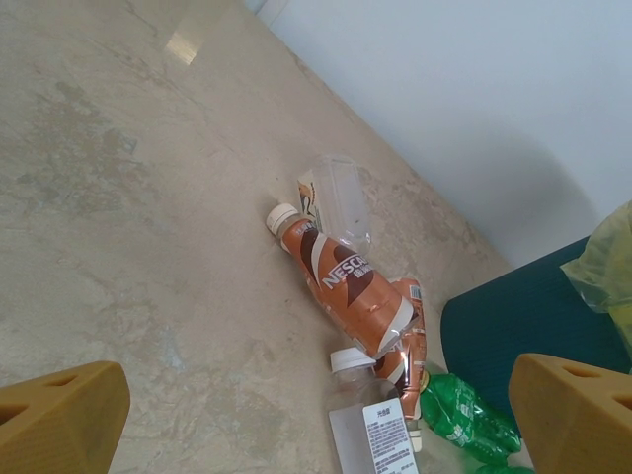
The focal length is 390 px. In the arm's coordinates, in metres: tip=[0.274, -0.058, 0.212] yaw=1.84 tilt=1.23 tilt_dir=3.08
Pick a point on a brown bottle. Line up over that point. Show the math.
Brown bottle: pixel (341, 286)
Where the gripper would land: (75, 453)
Error right in the picture ≈ 0.144 m
Error up in the picture ≈ 0.129 m
Picture right, in the arm's axes = (cos(yaw), sin(yaw)) = (cos(1.84), sin(1.84)) = (-0.266, 0.964)
Picture up, in the arm's axes = (-sin(yaw), cos(yaw)) = (-0.964, -0.266)
Move = error right × picture right + error up × picture up = 0.144 × (-0.266, 0.964) + 0.129 × (-0.964, -0.266) = (-0.163, 0.105) m
Target = tip + move = (0.274, -0.058) + (-0.163, 0.105) = (0.111, 0.047) m
Distance to move = √((-0.163)² + 0.105²) = 0.194 m
Already lined up (within 0.02 m)? 0.194 ≥ 0.02, so no
